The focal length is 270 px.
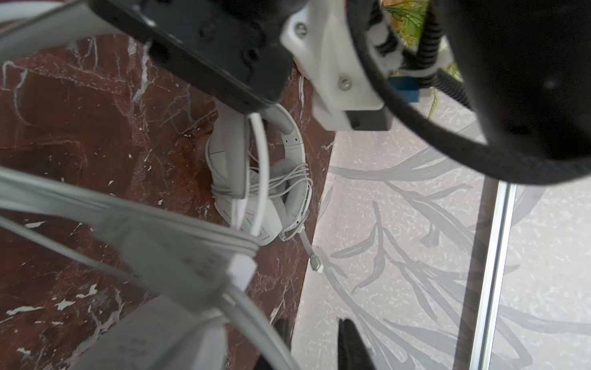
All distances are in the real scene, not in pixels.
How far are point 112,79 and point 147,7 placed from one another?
0.259m

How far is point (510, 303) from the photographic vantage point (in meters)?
0.497

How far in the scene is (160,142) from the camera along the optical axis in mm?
340

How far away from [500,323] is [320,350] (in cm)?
39.6

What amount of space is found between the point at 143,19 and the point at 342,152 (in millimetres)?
677

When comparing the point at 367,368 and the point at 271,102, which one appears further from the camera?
the point at 271,102

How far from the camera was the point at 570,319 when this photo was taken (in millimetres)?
450

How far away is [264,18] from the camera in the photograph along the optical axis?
0.330 feet

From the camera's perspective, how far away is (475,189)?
55.5 centimetres

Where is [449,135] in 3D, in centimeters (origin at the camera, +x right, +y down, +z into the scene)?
(3.5, -1.0, 5.9)

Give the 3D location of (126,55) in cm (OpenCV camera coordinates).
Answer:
(-17.8, -12.9, 29.5)

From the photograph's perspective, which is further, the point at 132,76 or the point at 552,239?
the point at 552,239

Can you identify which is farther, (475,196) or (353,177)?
(353,177)

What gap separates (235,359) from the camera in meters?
0.518

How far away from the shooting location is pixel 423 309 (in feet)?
1.883

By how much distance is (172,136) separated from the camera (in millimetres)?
350

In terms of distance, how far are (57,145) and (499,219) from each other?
65.9cm

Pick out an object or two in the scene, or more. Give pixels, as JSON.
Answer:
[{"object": "loose cable", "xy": [169, 241]}]
